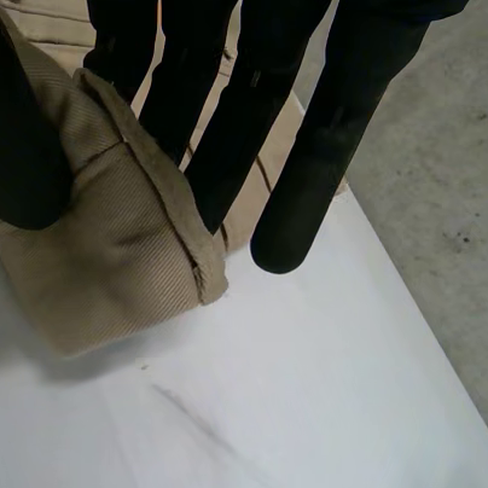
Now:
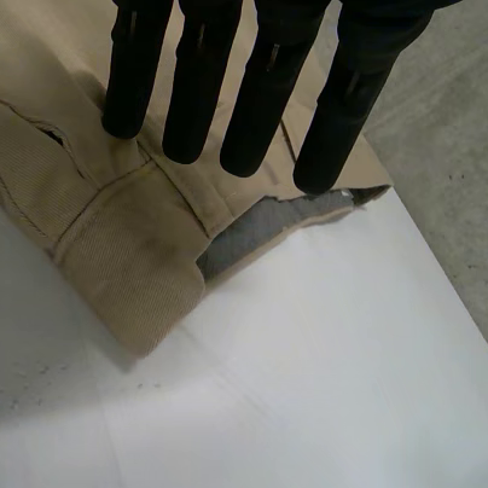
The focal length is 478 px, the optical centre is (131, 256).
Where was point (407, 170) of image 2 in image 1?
[359, 165]
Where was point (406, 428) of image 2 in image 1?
[393, 461]
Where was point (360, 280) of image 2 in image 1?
[340, 308]
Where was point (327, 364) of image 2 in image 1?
[332, 422]
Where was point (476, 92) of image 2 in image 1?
[423, 90]
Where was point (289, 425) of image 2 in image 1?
out of view
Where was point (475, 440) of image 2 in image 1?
[437, 444]
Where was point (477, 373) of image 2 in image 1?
[429, 368]
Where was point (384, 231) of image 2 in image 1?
[347, 238]
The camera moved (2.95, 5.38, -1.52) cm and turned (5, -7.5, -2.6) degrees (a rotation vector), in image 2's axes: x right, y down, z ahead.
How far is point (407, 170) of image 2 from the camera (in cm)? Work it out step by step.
Same point in image 1: (359, 165)
Lens distortion: small
Without the rotation = (359, 165) rotated by (-5, 7.5, 2.6) degrees = (441, 215)
Disparity in y = 215 - 170 = 45 px
Pixels from centre = 215 - 256 = -41 px
Depth = (focal length * move down - pixels from centre * move ahead) / disparity = (478 * 5.38 - (-41) * (-1.52)) / 45 = (2571.64 - 62.32) / 45 = 2509.32 / 45 = 55.8 cm
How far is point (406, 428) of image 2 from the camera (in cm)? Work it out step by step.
Same point in image 1: (393, 461)
Lens distortion: small
Without the rotation = (393, 461) rotated by (-5, 7.5, 2.6) degrees = (484, 549)
Disparity in y = 549 - 428 = 121 px
Pixels from centre = 549 - 256 = 293 px
Depth = (focal length * move down - pixels from centre * move ahead) / disparity = (478 * 5.38 - 293 * (-1.52)) / 121 = (2571.64 - (-445.36)) / 121 = 3017 / 121 = 24.9 cm
